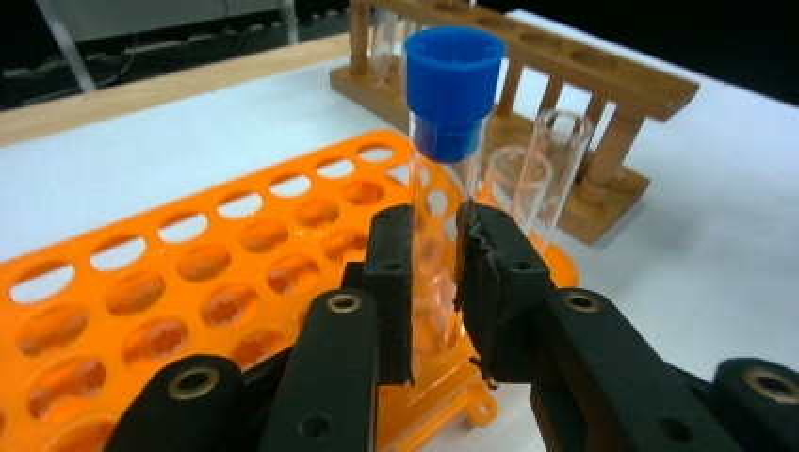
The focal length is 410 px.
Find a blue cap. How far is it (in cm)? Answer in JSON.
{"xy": [453, 53], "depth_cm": 5.8}
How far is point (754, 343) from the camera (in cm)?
18.5
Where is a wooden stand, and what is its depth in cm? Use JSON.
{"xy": [630, 89], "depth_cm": 17.6}
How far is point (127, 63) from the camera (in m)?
1.64
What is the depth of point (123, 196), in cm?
23.2
